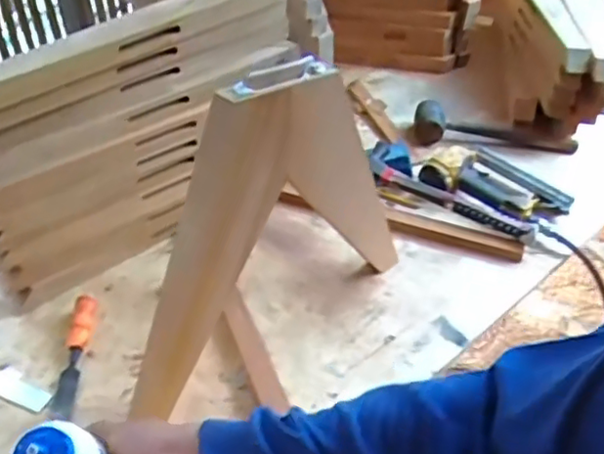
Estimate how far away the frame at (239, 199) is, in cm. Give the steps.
Opposite edges: (264, 57), (168, 415)
Actual size ≈ 45.6 cm
Size in pixels = √((264 − 168)² + (415 − 57)²) = 371 px
Focal length ≈ 620 px
Depth = focal length × actual size ÷ size in pixels = 620 × 45.6 ÷ 371 = 76.2 cm
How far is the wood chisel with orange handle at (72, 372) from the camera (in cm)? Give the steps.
Opposite edges: (90, 296), (59, 419)
Actual size ≈ 16.9 cm
Size in pixels = √((90 − 59)² + (419 − 296)²) = 127 px
Depth = focal length × actual size ÷ size in pixels = 620 × 16.9 ÷ 127 = 82.5 cm
